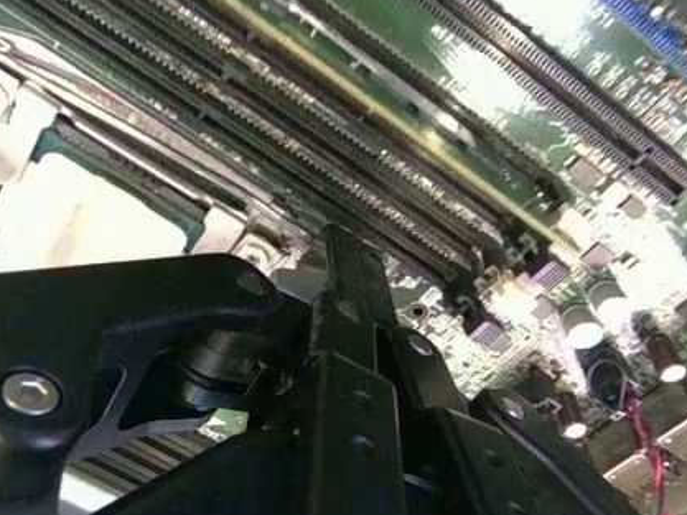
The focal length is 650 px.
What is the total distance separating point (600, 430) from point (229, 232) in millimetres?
122

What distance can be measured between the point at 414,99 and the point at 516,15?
0.084 feet

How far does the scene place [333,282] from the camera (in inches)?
5.33

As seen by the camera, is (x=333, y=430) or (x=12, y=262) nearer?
(x=333, y=430)

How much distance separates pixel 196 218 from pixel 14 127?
4.6 cm

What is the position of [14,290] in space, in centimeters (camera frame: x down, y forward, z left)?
(0.4, 8.1, 4.3)

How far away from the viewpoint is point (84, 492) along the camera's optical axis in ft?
0.703

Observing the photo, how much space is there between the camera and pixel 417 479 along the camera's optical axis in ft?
0.307

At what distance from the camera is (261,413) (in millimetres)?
109

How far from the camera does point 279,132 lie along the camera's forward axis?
0.149 m

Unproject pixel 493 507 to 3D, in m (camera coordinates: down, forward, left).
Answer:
(0.031, 0.081, -0.019)

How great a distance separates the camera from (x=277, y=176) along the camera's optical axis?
155 mm

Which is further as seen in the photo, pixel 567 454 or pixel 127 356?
pixel 567 454

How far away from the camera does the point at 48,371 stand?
0.072 m

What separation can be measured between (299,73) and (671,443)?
0.134 metres

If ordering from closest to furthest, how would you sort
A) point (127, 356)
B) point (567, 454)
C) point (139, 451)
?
point (127, 356), point (567, 454), point (139, 451)

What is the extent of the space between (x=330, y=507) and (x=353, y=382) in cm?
2.7

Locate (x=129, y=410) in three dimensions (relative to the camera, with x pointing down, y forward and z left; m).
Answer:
(0.024, 0.099, 0.034)

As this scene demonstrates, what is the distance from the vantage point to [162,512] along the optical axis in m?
0.066

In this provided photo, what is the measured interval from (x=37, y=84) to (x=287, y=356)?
0.086m

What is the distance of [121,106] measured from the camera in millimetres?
147

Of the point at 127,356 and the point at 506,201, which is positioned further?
the point at 506,201

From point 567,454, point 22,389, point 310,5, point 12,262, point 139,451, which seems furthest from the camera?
point 139,451
